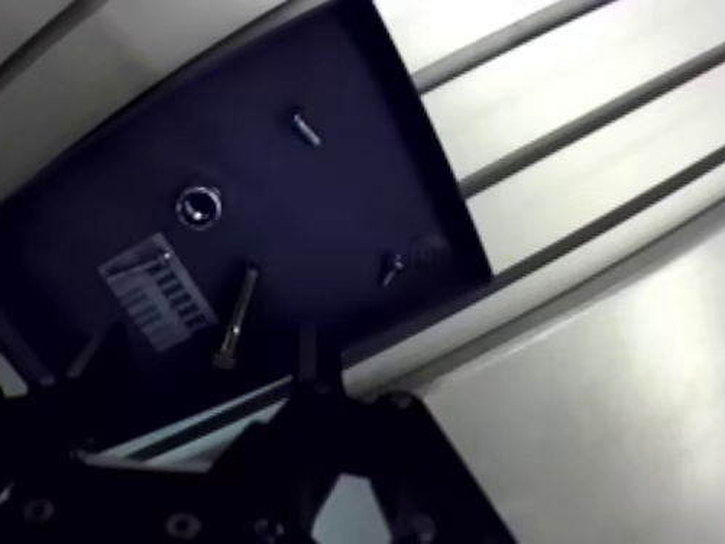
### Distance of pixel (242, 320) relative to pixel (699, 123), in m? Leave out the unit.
0.242

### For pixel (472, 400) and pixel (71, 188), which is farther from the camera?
pixel (472, 400)

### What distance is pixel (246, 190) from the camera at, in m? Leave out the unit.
0.218

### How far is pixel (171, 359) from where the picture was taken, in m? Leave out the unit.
0.250

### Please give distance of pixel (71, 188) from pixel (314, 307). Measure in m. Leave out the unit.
0.118

